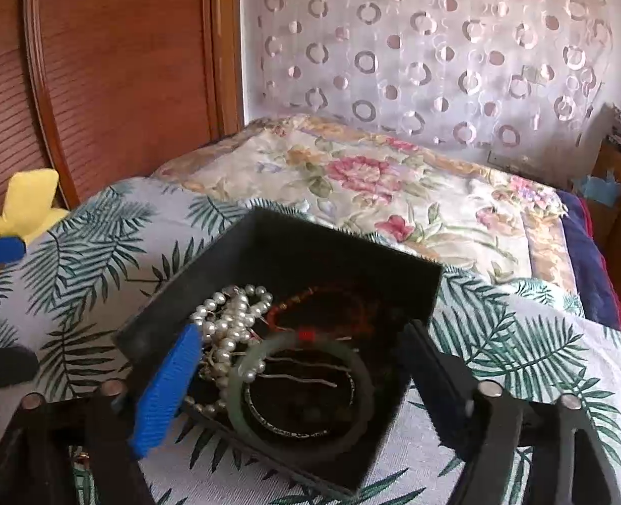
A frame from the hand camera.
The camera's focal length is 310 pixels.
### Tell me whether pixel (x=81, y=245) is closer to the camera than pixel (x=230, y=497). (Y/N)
N.

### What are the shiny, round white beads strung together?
A string of pearl-like beads

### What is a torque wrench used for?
It is used to tighten a bolt or nut to a specific torque.

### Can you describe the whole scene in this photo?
A gripper reaches toward an open container of jewelry resting on patterned fabric. Behind it are a bedcover with pink flowers, a reddish-brown wooden panel and a pale curtain with circle designs. Something yellow is partly visible at the left edge.

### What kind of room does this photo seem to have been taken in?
It looks like a bedroom.

